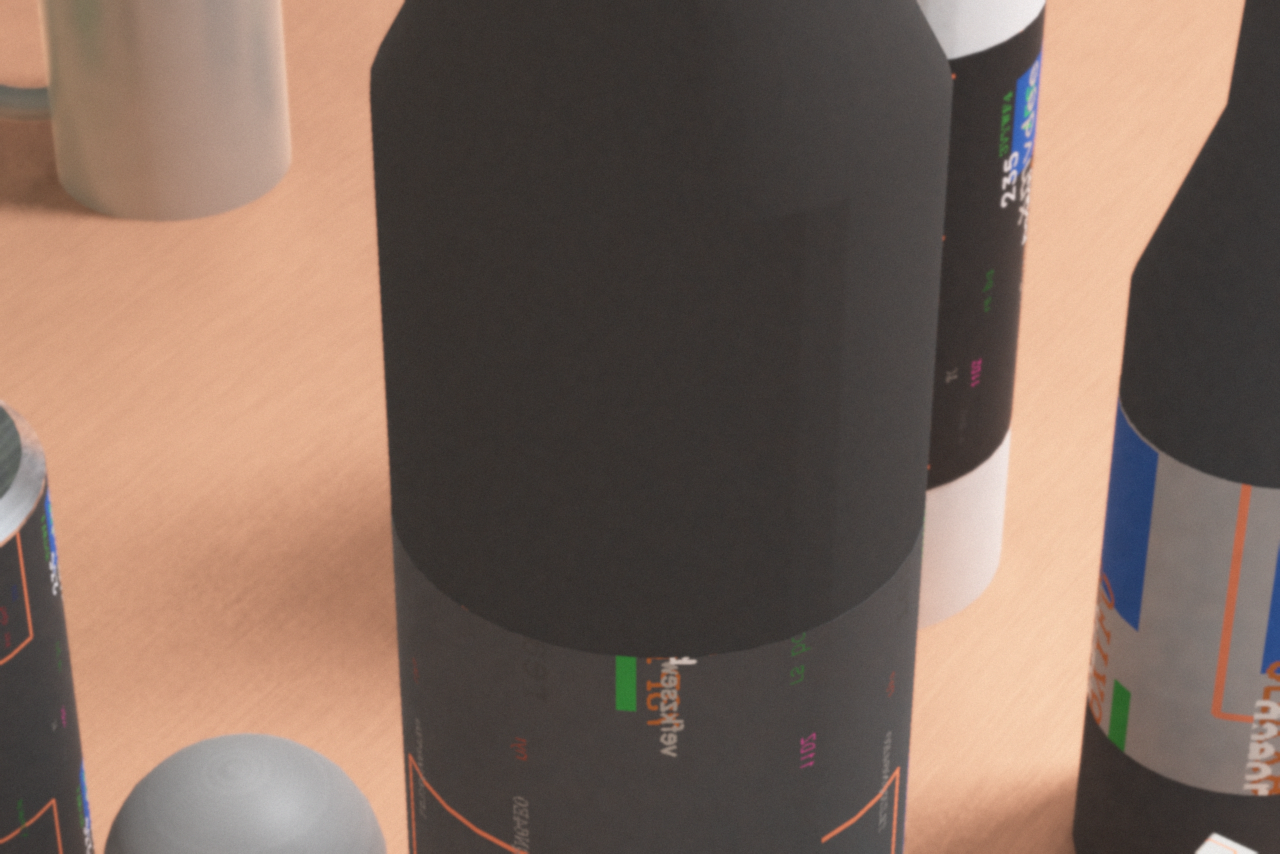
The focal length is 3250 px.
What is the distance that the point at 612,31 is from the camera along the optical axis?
0.452 m

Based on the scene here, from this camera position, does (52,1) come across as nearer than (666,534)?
No

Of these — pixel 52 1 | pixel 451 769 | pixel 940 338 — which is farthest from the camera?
pixel 52 1

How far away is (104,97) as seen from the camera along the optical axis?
0.879 metres

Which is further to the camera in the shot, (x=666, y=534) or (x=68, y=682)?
(x=68, y=682)

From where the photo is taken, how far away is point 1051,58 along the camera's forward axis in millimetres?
976

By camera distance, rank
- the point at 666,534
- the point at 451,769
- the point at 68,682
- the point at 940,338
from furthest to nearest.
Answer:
1. the point at 940,338
2. the point at 68,682
3. the point at 451,769
4. the point at 666,534

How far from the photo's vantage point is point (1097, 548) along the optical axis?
0.778 m

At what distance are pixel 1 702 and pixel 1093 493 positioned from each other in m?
0.294

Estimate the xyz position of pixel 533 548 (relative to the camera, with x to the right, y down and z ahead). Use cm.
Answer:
(-1.6, 1.8, 49.3)

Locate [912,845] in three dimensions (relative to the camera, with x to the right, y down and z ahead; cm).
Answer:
(5.8, 8.9, 69.3)

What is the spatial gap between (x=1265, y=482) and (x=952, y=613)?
0.535 ft

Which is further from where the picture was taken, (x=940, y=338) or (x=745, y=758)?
(x=940, y=338)

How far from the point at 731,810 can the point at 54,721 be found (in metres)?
0.177

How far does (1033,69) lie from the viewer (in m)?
0.689

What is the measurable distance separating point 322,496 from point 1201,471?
10.29 inches

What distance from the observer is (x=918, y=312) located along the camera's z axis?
1.612 feet

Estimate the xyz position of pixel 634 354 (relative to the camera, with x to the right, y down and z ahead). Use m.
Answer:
(-0.001, -0.010, 0.467)

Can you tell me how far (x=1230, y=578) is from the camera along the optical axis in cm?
61.7

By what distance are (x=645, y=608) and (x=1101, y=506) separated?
12.53 inches

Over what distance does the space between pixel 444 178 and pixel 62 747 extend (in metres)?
0.224

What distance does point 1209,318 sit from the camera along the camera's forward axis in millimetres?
593

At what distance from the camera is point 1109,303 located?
2.841ft
